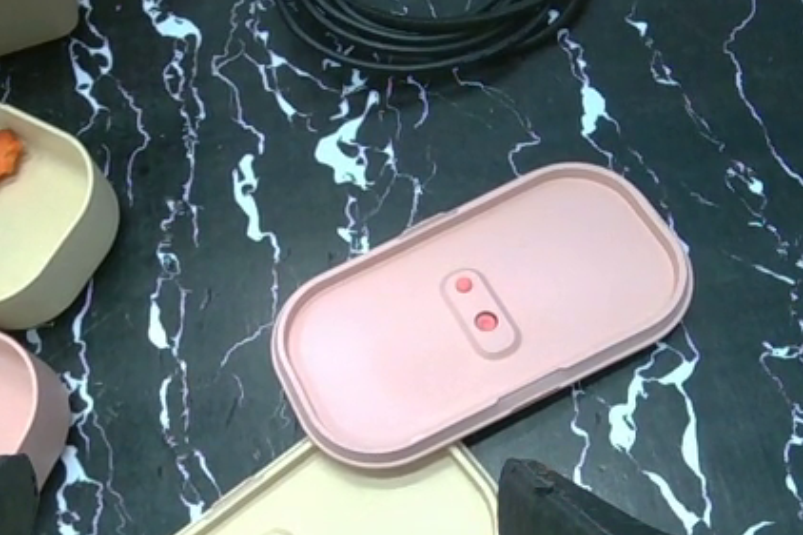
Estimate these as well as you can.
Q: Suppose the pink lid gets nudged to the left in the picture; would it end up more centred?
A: yes
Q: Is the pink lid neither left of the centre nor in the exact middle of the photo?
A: yes
